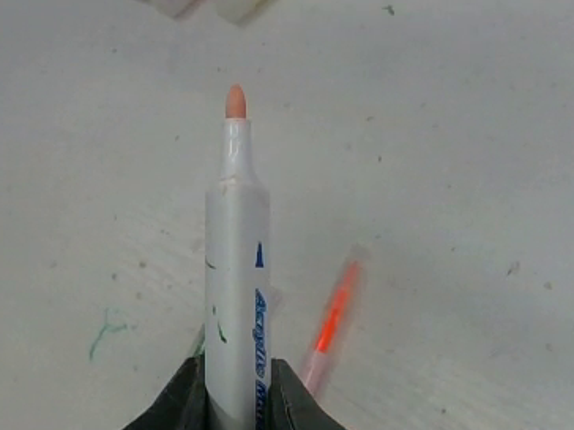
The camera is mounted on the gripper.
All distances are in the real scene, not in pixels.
Tell me the distance between pixel (180, 402) and pixel (456, 396). Roughly is fine.
Approximately 17 cm.

How far is pixel (557, 222) from pixel (432, 189)? Roughly is fine.
Around 5 cm.

How much distance lies between pixel (379, 40) and pixel (437, 391), point to point? Roughly is fine.
roughly 18 cm

In this picture, how far from the camera is pixel (432, 189)? Roughly is fine.
Approximately 29 cm.

pixel (456, 396) further than 10 cm from cam
yes

Judging by depth only, is pixel (437, 391) nearer to the viewer than pixel (314, 410)?
no

So how far away from us is pixel (557, 222) in this picture? Roughly is fine.
Roughly 27 cm.

